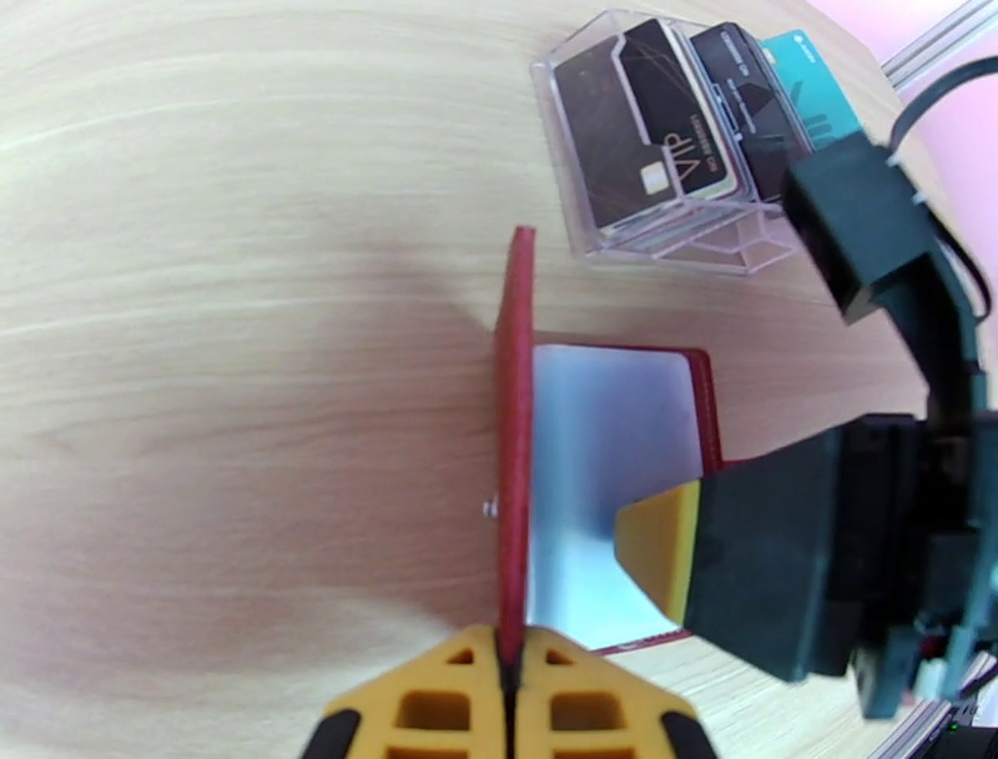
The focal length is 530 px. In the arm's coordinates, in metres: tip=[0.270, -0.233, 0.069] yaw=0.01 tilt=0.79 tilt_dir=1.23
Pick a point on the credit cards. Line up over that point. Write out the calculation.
Credit cards: at (650, 125)
Where the gripper would land: (438, 599)
Error right in the image ≈ 0.062 m
Error up in the image ≈ 0.159 m
Image right, in the arm's axes = (cos(yaw), sin(yaw)) = (cos(0.01), sin(0.01)) = (1.000, 0.010)
Image up, in the arm's axes = (-sin(yaw), cos(yaw)) = (-0.010, 1.000)
Move = error right × image right + error up × image up = 0.062 × (1.000, 0.010) + 0.159 × (-0.010, 1.000) = (0.060, 0.160) m
Target = tip + move = (0.270, -0.233) + (0.060, 0.160) = (0.330, -0.073) m
Length of the move = √(0.060² + 0.160²) = 0.171 m
Lined up already (within 0.02 m)? 0.171 ≥ 0.02, so no
